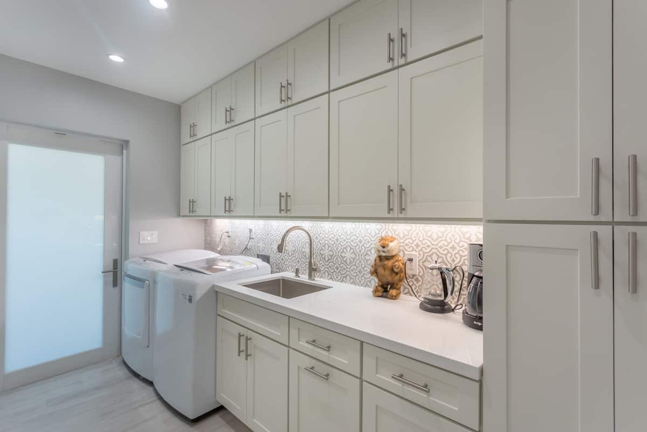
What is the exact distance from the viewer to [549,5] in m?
0.81

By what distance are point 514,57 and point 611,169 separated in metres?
0.40

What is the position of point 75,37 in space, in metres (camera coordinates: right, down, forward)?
(-1.64, -1.18, 1.98)

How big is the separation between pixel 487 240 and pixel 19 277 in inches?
129

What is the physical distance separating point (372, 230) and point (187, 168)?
6.93 ft

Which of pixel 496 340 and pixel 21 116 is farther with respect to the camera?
pixel 21 116

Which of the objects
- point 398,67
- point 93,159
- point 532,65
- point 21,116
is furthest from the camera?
point 93,159

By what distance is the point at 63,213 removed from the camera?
2566 mm

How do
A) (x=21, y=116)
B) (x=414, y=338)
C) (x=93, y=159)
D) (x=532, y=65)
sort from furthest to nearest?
(x=93, y=159) → (x=21, y=116) → (x=414, y=338) → (x=532, y=65)

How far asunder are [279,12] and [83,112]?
6.57 ft

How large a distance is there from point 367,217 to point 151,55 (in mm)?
2007

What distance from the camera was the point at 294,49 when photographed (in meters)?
1.96

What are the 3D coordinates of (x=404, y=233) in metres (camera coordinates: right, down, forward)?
(0.48, 0.10, 1.77)

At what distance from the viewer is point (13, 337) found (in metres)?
2.34

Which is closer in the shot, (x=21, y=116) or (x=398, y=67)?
(x=398, y=67)

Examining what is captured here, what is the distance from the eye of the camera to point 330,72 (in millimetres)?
1739

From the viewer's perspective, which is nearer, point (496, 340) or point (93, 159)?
point (496, 340)

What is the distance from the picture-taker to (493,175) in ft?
2.95

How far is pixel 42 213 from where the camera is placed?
2.46 metres

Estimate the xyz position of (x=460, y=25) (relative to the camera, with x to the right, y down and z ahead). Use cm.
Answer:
(57, -80, 126)

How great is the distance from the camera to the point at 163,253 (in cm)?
287

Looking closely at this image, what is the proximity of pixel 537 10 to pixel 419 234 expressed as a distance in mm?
1105

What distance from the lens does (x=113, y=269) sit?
2842 mm
